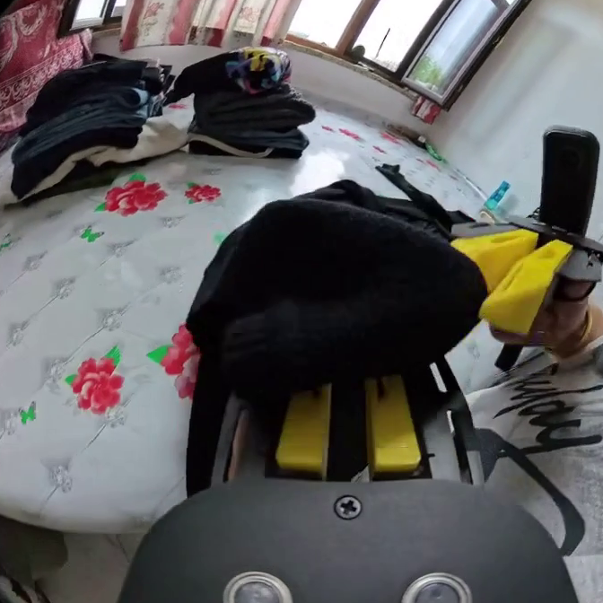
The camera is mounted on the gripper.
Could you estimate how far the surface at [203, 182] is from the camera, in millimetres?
~559 mm
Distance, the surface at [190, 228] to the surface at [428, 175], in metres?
~1.318 m
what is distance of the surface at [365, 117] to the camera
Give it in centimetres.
~164.3 cm
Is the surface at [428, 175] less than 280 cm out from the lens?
Yes
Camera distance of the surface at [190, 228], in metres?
~0.459 m
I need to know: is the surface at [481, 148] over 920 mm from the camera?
Yes
